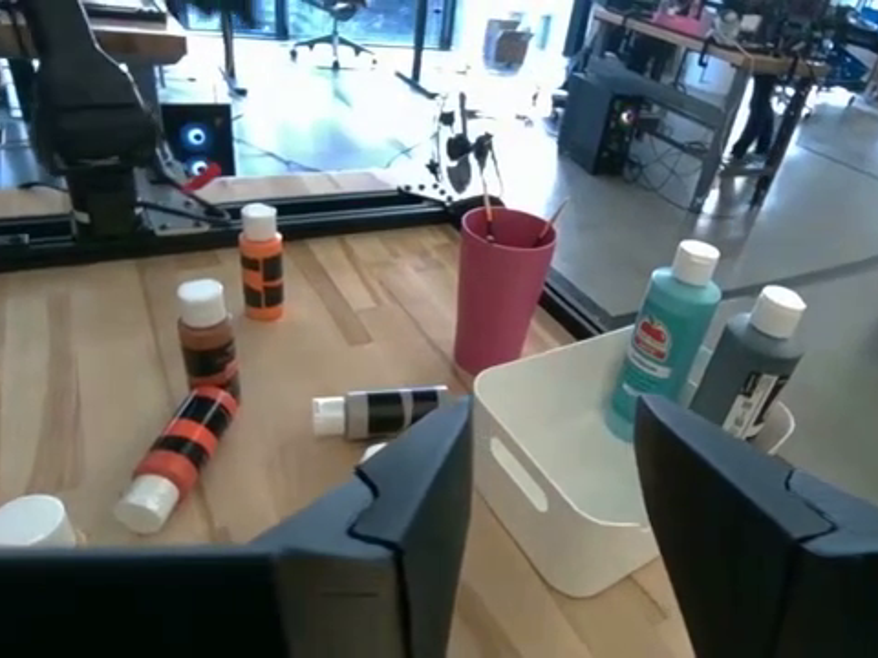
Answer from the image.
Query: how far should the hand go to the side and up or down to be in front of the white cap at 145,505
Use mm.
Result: 214 millimetres left; 155 millimetres down.
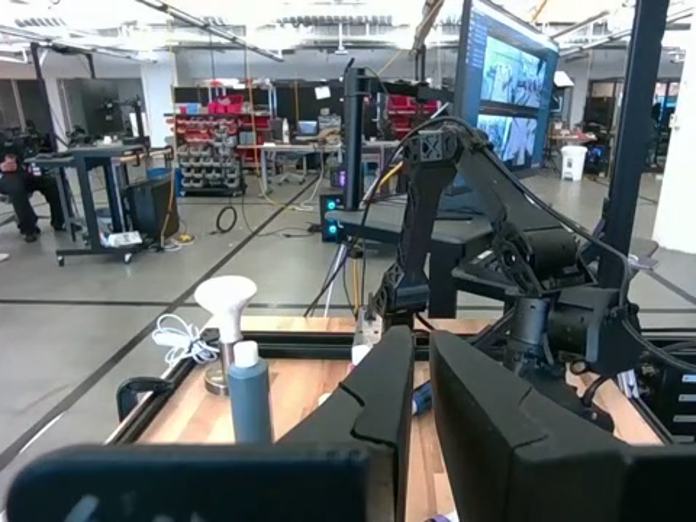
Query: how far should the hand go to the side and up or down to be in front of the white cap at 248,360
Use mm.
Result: 142 millimetres left; 199 millimetres down.
